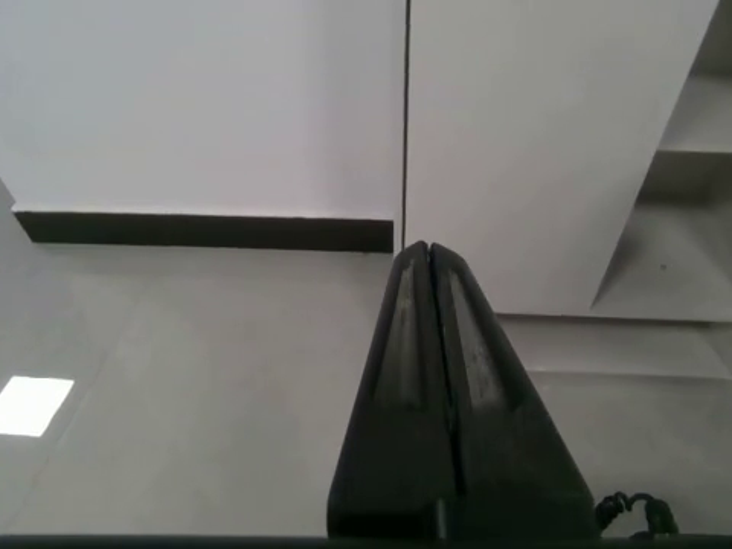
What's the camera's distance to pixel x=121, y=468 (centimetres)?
62.0 cm.
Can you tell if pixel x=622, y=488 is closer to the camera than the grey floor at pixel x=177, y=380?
Yes.
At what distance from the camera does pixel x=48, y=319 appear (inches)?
30.8 in.
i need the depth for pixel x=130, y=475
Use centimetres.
61.4 cm.
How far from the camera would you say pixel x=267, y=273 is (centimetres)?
83.4 cm.
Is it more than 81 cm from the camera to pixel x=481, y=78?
No.
